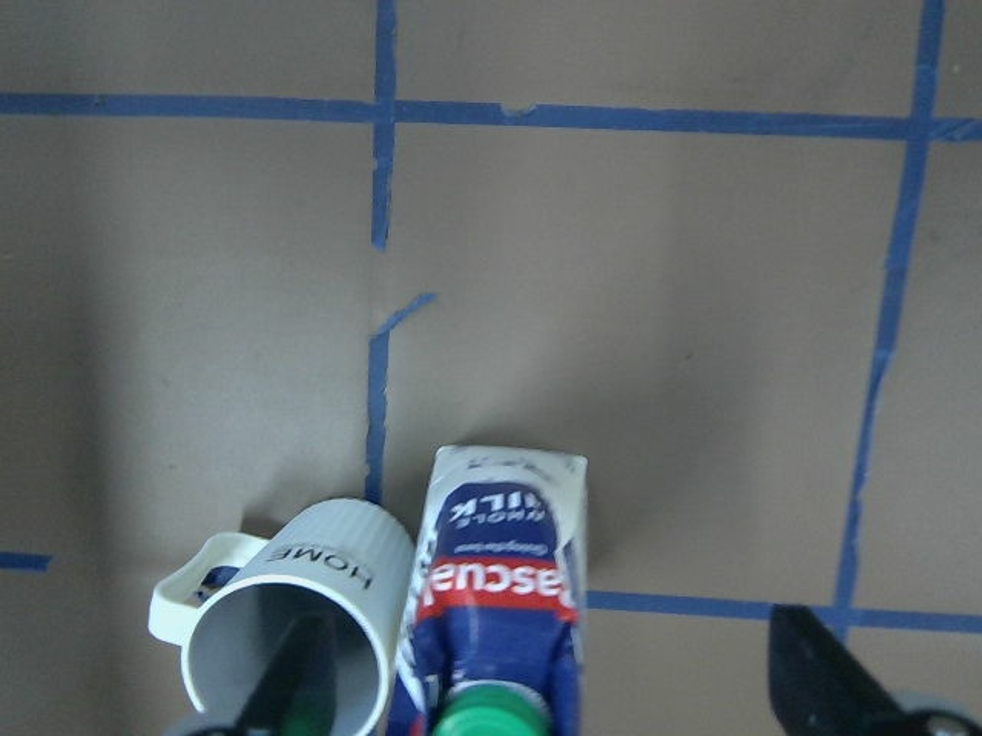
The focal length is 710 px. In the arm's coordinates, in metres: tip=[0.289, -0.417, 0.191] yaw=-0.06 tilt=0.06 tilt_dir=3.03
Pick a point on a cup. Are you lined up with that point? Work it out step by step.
Cup: at (339, 563)
Going straight down, the gripper lands at: (544, 541)
Gap right in the picture ≈ -0.086 m
Gap up in the picture ≈ -0.036 m
Picture right, in the arm's axes = (cos(yaw), sin(yaw)) = (cos(-0.06), sin(-0.06)) = (0.998, -0.060)
Picture up, in the arm's axes = (-sin(yaw), cos(yaw)) = (0.060, 0.998)
Move = gap right × picture right + gap up × picture up = -0.086 × (0.998, -0.060) + (-0.036) × (0.060, 0.998) = (-0.088, -0.031) m
New position = tip + move = (0.289, -0.417) + (-0.088, -0.031) = (0.201, -0.448) m
Length of the move = √((-0.088)² + (-0.031)²) = 0.093 m
Lined up (within 0.02 m)? 0.093 ≥ 0.02, so no
